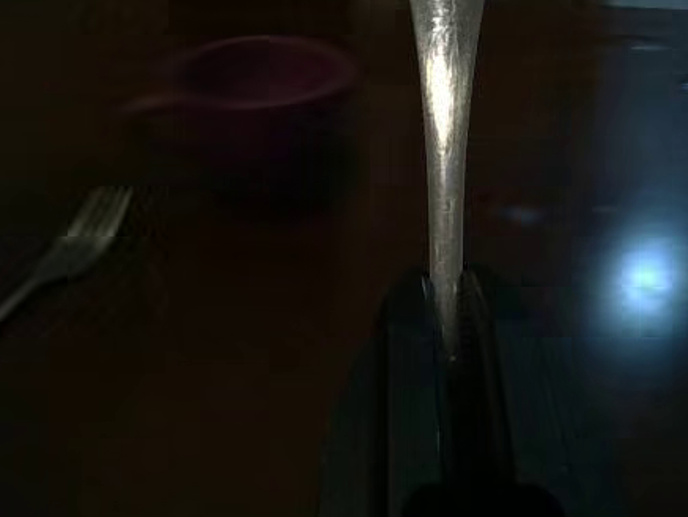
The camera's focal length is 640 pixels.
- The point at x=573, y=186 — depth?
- Roughly 366 millimeters from the viewpoint.
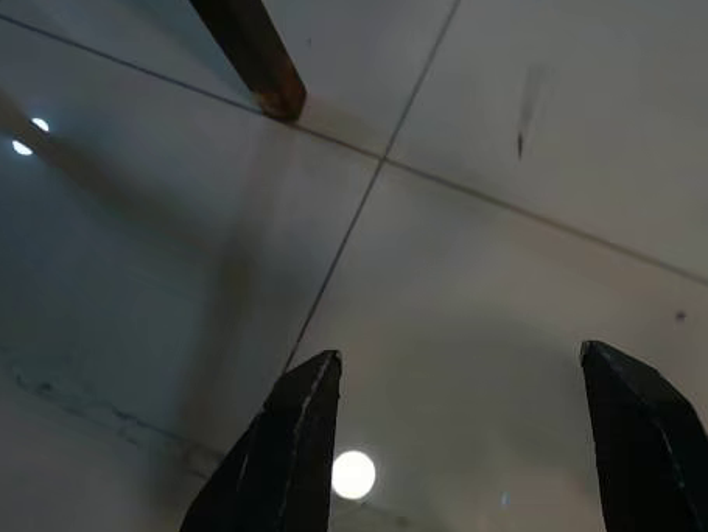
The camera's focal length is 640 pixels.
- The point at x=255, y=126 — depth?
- Roughly 774 millimeters from the viewpoint.
